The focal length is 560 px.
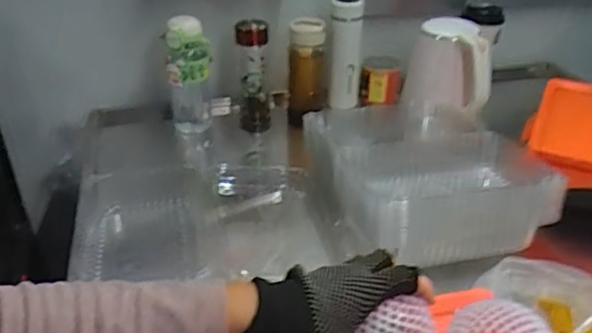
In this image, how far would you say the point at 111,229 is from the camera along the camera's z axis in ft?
2.870

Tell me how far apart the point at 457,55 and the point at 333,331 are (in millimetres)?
774

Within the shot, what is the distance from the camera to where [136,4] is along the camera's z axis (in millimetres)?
1090

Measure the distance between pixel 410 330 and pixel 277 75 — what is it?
2.987 feet

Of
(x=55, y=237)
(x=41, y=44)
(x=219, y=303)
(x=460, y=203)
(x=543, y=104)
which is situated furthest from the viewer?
(x=55, y=237)

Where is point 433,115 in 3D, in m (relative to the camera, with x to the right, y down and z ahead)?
(0.260, -0.096, 1.053)

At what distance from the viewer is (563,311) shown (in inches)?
25.26

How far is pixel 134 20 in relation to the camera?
1.111m

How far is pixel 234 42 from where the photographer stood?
1115 mm

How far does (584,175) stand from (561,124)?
0.212m

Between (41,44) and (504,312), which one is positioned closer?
(504,312)

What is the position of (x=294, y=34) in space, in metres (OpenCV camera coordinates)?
(-0.004, -0.258, 1.090)

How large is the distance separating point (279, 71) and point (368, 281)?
0.874 m

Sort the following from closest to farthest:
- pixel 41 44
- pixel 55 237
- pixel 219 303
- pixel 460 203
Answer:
pixel 219 303, pixel 460 203, pixel 41 44, pixel 55 237

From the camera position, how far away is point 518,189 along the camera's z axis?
27.76 inches

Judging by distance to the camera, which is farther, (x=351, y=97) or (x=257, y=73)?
(x=351, y=97)

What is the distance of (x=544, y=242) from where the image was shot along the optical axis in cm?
87.0

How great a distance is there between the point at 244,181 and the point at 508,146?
1.481 feet

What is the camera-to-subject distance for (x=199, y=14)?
109.0cm

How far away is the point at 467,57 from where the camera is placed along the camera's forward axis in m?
1.041

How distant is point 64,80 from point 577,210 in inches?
39.63

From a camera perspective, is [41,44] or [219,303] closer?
[219,303]

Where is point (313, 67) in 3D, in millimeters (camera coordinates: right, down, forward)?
(34, -200, 1122)
